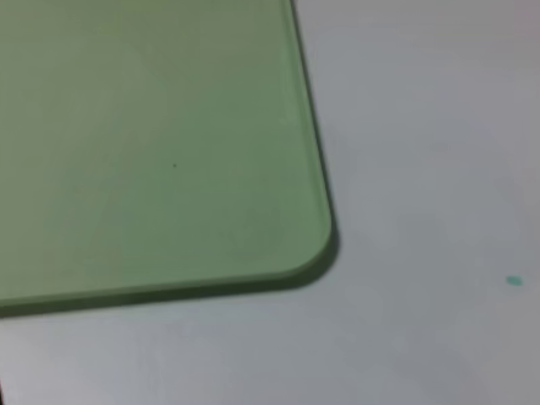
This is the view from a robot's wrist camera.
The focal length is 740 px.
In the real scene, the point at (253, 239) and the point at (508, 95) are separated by 19.3 cm, point to point.
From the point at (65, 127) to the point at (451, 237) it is 24.4 cm.
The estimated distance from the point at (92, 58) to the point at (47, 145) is 7.5 cm.
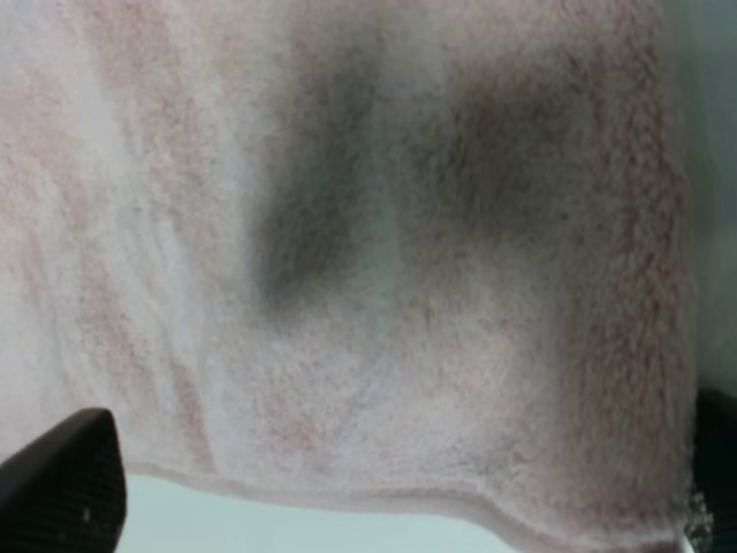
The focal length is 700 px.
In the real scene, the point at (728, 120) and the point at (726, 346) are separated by 3.3 cm, point to point.
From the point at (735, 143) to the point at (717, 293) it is 2.2 cm.
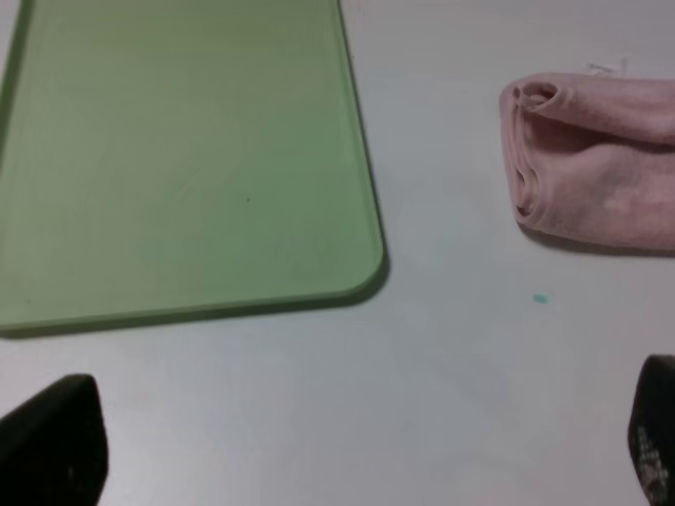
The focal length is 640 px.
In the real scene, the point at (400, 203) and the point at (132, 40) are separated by 27.3 cm, point to point.
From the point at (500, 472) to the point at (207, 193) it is 26.3 cm.
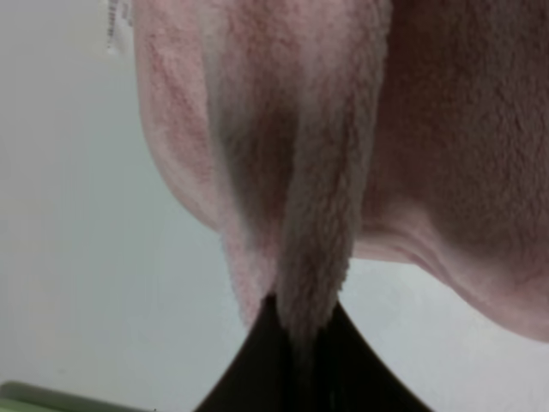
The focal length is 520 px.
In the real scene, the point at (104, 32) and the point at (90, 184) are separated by 6.9 cm, point to point.
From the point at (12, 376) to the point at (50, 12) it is 23.6 cm.
